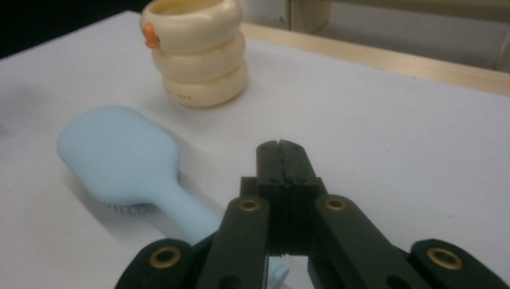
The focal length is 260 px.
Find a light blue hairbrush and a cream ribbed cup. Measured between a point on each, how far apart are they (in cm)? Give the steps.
Light blue hairbrush: at (119, 154), depth ≈ 19.9 cm
Cream ribbed cup: at (199, 54), depth ≈ 25.2 cm
Difference in the image plane ≈ 10.7 cm
Depth difference = 25.2 - 19.9 = 5.3 cm
Distance = √(difference in the image plane² + depth difference²) = √(10.7² + 5.3²) = 11.9 cm
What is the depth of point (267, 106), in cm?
29.2
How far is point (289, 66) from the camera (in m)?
0.349
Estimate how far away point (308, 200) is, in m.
0.078
